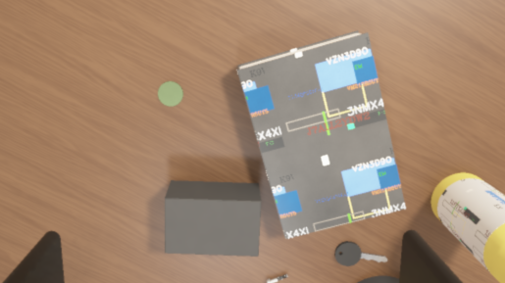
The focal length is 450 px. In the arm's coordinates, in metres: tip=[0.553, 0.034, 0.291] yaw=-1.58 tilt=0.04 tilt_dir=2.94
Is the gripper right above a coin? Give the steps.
Coin: at (171, 93)
Going straight down, the gripper lands at: (232, 76)
Error right in the picture ≈ -0.059 m
Error up in the picture ≈ -0.016 m
Picture right, in the arm's axes = (cos(yaw), sin(yaw)) = (cos(-1.58), sin(-1.58)) = (-0.009, -1.000)
Picture up, in the arm's axes = (-sin(yaw), cos(yaw)) = (1.000, -0.009)
Move = error right × picture right + error up × picture up = -0.059 × (-0.009, -1.000) + (-0.016) × (1.000, -0.009) = (-0.015, 0.059) m
Goal = tip + move = (0.553, 0.034) + (-0.015, 0.059) = (0.538, 0.093) m
Length of the move = √((-0.015)² + 0.059²) = 0.061 m
Lined up (within 0.02 m)? 0.061 ≥ 0.02, so no
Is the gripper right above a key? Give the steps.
Key: at (354, 254)
Going straight down, the gripper lands at: (232, 76)
Error right in the picture ≈ 0.127 m
Error up in the picture ≈ -0.187 m
Picture right, in the arm's axes = (cos(yaw), sin(yaw)) = (cos(-1.58), sin(-1.58)) = (-0.009, -1.000)
Picture up, in the arm's axes = (-sin(yaw), cos(yaw)) = (1.000, -0.009)
Move = error right × picture right + error up × picture up = 0.127 × (-0.009, -1.000) + (-0.187) × (1.000, -0.009) = (-0.188, -0.125) m
Goal = tip + move = (0.553, 0.034) + (-0.188, -0.125) = (0.365, -0.091) m
Length of the move = √((-0.188)² + (-0.125)²) = 0.226 m
Lined up (within 0.02 m)? 0.226 ≥ 0.02, so no
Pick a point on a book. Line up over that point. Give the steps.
Book: at (323, 133)
Going straight down, the gripper lands at: (232, 76)
Error right in the picture ≈ 0.082 m
Error up in the picture ≈ -0.048 m
Picture right, in the arm's axes = (cos(yaw), sin(yaw)) = (cos(-1.58), sin(-1.58)) = (-0.009, -1.000)
Picture up, in the arm's axes = (-sin(yaw), cos(yaw)) = (1.000, -0.009)
Move = error right × picture right + error up × picture up = 0.082 × (-0.009, -1.000) + (-0.048) × (1.000, -0.009) = (-0.049, -0.082) m
Goal = tip + move = (0.553, 0.034) + (-0.049, -0.082) = (0.504, -0.048) m
Length of the move = √((-0.049)² + (-0.082)²) = 0.096 m
Lined up before moving (within 0.02 m)? 0.096 ≥ 0.02, so no
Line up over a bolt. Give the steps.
Bolt: at (276, 279)
Going straight down, the gripper lands at: (232, 76)
Error right in the picture ≈ 0.045 m
Error up in the picture ≈ -0.217 m
Picture right, in the arm's axes = (cos(yaw), sin(yaw)) = (cos(-1.58), sin(-1.58)) = (-0.009, -1.000)
Picture up, in the arm's axes = (-sin(yaw), cos(yaw)) = (1.000, -0.009)
Move = error right × picture right + error up × picture up = 0.045 × (-0.009, -1.000) + (-0.217) × (1.000, -0.009) = (-0.217, -0.043) m
Goal = tip + move = (0.553, 0.034) + (-0.217, -0.043) = (0.336, -0.009) m
Length of the move = √((-0.217)² + (-0.043)²) = 0.221 m
Lined up before moving (within 0.02 m)? 0.221 ≥ 0.02, so no
